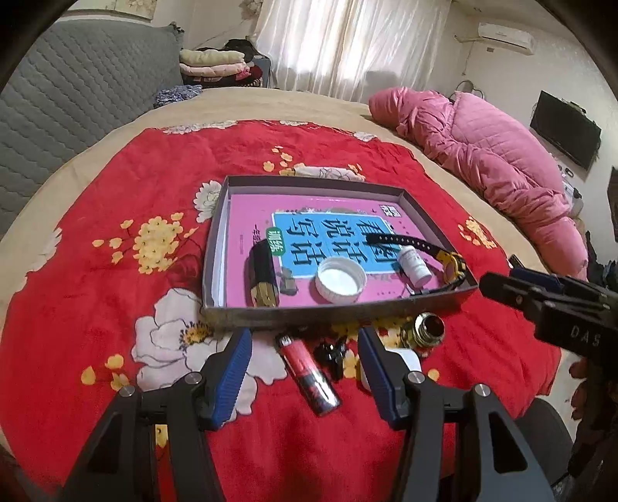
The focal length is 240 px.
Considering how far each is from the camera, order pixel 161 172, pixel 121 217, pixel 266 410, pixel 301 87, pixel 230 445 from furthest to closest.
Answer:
pixel 301 87
pixel 161 172
pixel 121 217
pixel 266 410
pixel 230 445

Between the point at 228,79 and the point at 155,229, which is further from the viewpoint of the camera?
the point at 228,79

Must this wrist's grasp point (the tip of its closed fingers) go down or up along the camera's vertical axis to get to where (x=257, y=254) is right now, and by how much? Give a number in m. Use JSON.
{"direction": "up", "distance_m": 0.050}

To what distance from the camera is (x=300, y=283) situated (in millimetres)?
238

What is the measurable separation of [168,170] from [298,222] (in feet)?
0.888

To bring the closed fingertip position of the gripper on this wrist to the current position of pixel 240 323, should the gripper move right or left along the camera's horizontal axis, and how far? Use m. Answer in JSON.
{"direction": "left", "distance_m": 0.054}

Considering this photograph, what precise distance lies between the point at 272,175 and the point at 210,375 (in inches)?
12.07

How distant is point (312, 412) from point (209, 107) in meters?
1.053

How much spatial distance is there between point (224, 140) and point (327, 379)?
519mm

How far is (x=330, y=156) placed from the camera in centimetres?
49.6

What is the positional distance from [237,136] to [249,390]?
0.521m

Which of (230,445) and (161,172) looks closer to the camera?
(230,445)

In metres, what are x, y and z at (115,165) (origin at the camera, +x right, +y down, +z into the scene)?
(-0.394, -0.216, 0.334)

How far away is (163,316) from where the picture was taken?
17.4cm

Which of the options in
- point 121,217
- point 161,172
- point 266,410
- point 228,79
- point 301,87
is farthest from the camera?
point 301,87

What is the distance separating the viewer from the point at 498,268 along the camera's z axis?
13.19 inches

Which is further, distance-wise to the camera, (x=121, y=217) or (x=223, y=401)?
(x=121, y=217)

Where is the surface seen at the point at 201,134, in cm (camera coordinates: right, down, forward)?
(-26.3, -34.0, 48.1)

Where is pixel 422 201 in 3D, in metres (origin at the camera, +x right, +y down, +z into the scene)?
(0.242, -0.142, 0.435)

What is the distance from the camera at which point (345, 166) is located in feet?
1.473

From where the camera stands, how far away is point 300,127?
594 mm

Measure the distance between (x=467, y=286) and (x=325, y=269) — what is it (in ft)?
0.619

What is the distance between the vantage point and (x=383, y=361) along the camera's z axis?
8.8cm

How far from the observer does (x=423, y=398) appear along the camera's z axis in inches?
2.49

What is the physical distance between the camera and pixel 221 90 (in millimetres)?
1143

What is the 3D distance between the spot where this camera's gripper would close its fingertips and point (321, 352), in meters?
0.073

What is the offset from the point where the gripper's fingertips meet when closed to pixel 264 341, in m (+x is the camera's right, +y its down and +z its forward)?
(-0.035, 0.027, 0.066)
